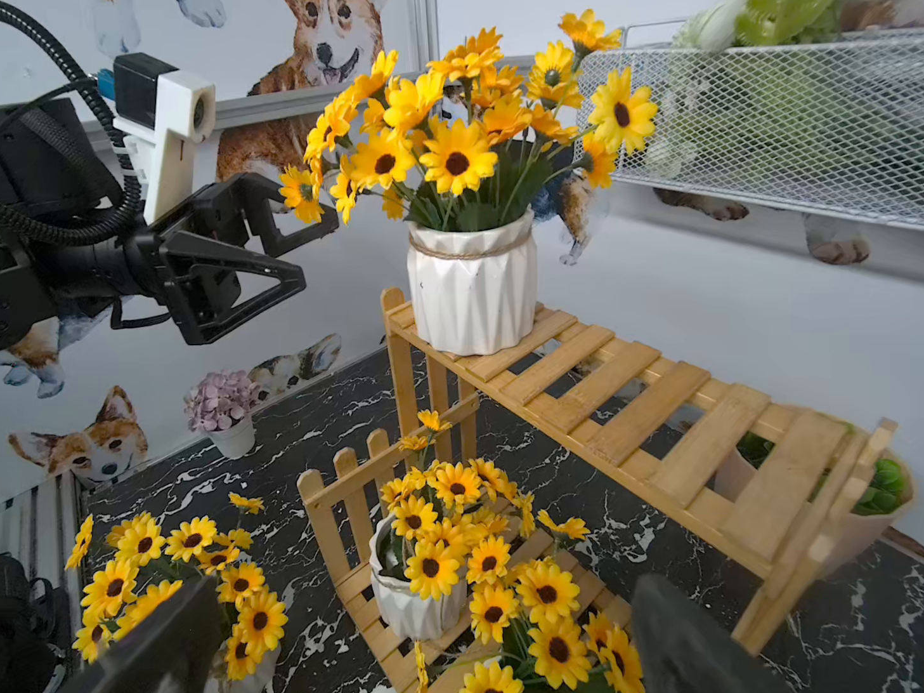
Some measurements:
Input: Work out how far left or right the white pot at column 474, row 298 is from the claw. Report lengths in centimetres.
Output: 2.9 centimeters right.
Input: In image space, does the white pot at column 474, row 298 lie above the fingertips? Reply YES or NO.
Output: YES.
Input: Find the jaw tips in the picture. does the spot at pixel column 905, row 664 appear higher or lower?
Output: Lower.
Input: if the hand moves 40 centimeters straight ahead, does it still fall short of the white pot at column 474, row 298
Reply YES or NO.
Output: NO.
